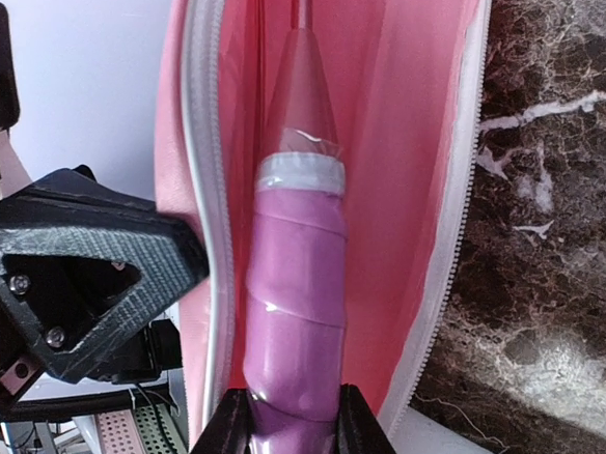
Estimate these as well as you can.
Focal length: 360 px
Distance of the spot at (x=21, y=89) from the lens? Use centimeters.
Around 38.1 centimeters.
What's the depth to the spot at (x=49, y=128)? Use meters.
I'd estimate 0.421 meters.
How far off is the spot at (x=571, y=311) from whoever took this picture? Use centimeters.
I'd say 11.0 centimeters.
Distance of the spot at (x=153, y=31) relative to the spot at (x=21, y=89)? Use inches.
About 8.9 inches.
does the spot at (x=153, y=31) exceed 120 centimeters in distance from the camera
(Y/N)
N
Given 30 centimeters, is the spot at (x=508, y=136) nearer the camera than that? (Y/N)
Y
